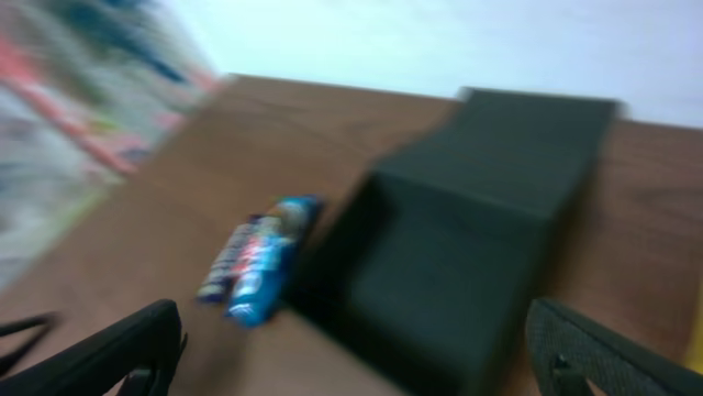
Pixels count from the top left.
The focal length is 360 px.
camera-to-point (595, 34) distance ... 38.9 cm
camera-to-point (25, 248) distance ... 92.9 cm
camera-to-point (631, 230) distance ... 33.6 cm
